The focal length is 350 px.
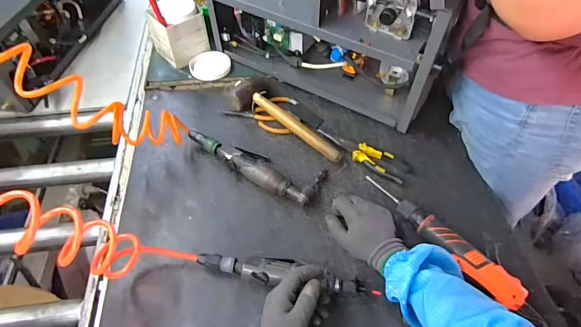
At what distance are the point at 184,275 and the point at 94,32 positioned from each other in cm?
84.5

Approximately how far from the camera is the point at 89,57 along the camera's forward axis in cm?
95.4

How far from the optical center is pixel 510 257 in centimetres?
58.4

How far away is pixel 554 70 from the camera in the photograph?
483mm

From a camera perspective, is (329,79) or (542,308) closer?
(542,308)

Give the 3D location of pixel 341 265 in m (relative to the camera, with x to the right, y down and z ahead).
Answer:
(0.085, 0.172, 0.586)

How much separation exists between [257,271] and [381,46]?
46.5cm

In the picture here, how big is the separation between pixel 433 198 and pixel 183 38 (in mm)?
665

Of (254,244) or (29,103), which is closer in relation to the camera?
(254,244)

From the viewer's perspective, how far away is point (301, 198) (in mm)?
637

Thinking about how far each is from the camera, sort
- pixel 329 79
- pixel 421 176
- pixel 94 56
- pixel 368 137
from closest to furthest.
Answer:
pixel 421 176 < pixel 368 137 < pixel 329 79 < pixel 94 56

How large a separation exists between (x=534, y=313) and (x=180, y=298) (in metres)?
0.54

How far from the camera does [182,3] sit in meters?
0.82

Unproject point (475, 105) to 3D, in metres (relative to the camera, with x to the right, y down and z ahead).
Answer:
(0.328, -0.102, 0.620)

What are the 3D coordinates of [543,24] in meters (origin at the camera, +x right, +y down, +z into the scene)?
(0.268, -0.148, 0.370)

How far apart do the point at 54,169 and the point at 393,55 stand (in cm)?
72.4

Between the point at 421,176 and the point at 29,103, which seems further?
the point at 29,103

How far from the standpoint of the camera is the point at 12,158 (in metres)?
1.50

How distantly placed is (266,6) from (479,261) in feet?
2.05

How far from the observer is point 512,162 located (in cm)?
59.8

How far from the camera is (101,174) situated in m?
0.76

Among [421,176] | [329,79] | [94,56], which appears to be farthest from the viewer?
[94,56]

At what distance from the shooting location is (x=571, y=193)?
1.20 metres
